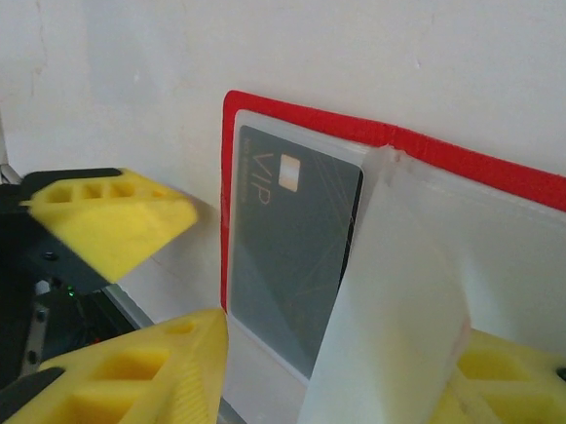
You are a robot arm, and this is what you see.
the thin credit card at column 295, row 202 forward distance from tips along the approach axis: 4.3 cm
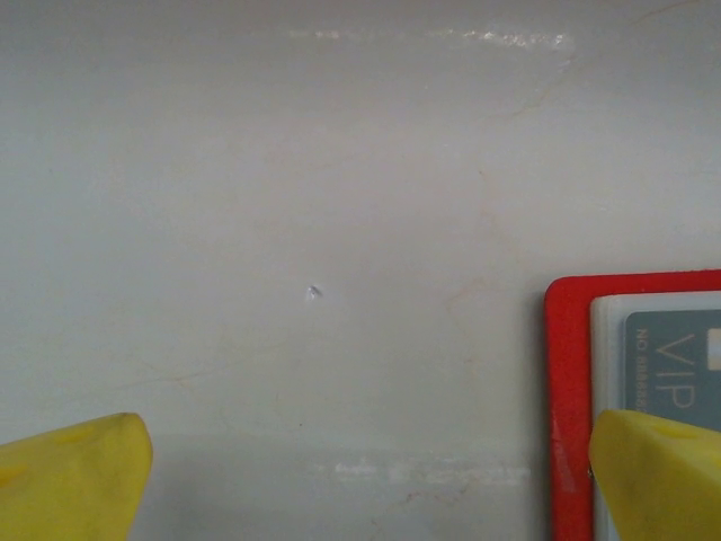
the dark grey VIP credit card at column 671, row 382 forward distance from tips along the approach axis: 2.3 cm
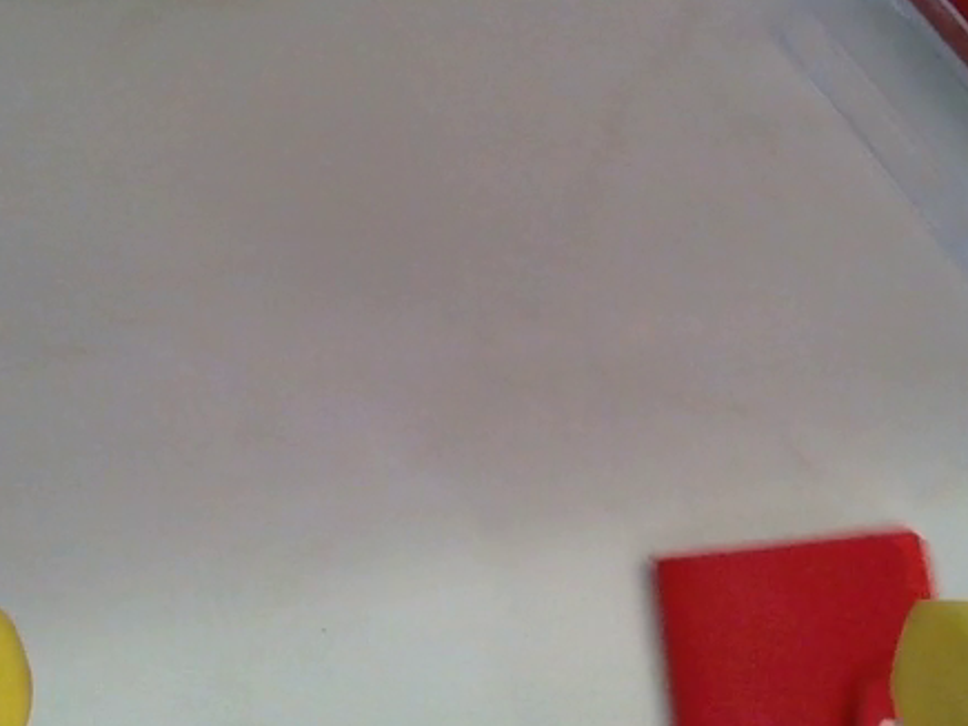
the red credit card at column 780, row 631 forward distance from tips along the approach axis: 11.8 cm
